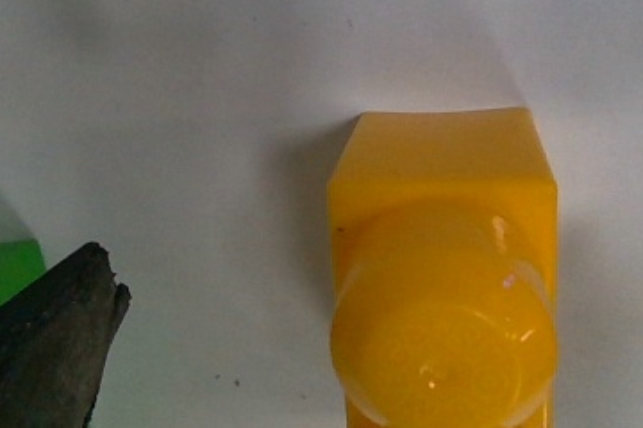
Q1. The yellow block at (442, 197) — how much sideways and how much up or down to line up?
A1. 0.6 cm to the right / 1.6 cm up.

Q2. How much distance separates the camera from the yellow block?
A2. 9.4 cm.

